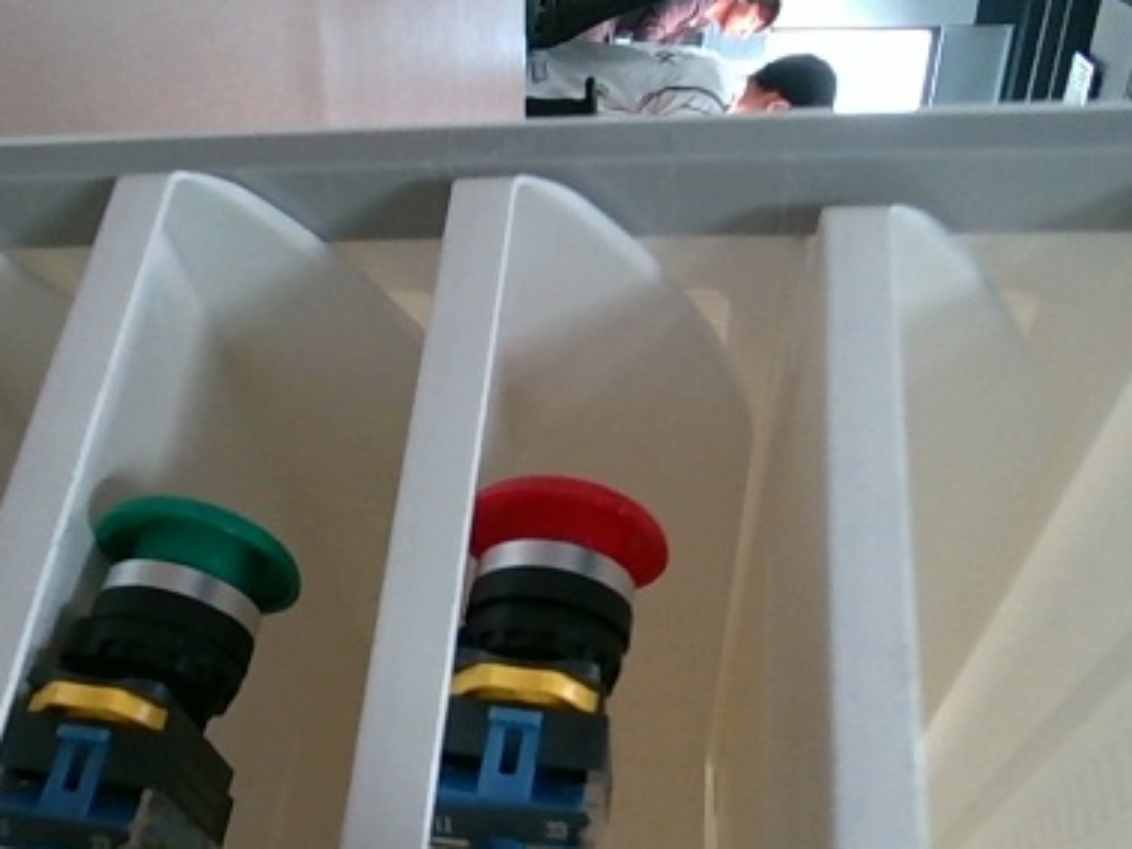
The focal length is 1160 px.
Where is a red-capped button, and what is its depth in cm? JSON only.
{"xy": [551, 509], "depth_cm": 19.7}
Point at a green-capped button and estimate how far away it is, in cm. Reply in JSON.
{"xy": [210, 539], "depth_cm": 19.6}
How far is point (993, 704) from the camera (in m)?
0.279
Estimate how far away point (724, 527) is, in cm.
26.1
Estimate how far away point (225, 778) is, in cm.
20.0
